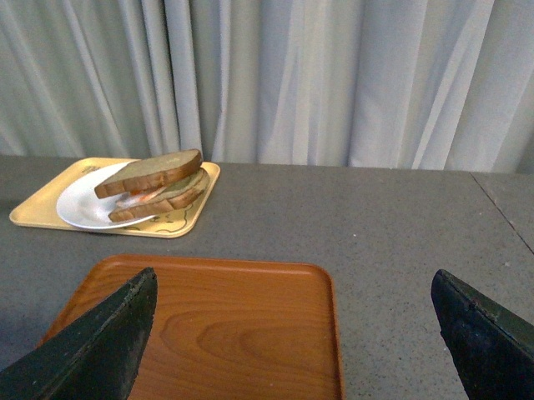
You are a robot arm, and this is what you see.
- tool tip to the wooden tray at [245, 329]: 28.4 cm
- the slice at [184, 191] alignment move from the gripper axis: left 12.6 cm, down 15.0 cm
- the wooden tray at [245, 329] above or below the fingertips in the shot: below
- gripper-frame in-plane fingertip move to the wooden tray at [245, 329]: left 3.2 cm, down 22.8 cm
